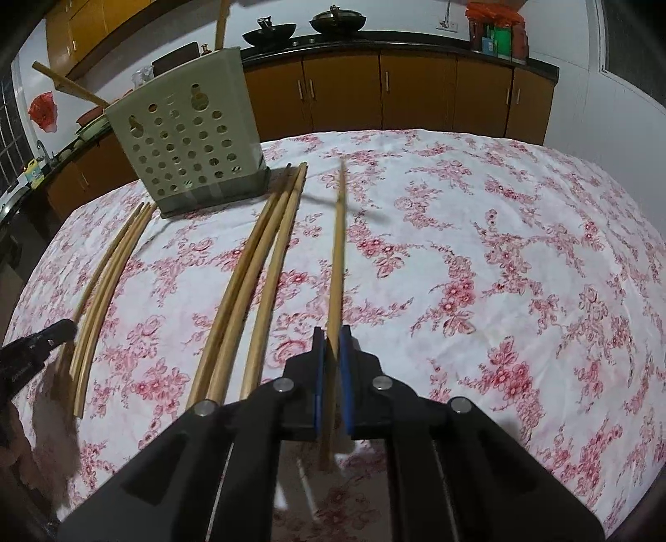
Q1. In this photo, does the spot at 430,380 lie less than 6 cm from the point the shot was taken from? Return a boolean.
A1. false

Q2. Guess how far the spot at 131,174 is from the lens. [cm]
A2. 131.0 cm

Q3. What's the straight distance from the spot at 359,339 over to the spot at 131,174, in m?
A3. 1.997 m

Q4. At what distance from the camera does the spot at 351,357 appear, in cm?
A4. 9.3 cm

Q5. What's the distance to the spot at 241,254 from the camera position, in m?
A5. 0.175 m

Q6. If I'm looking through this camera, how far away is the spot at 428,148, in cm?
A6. 27.5 cm

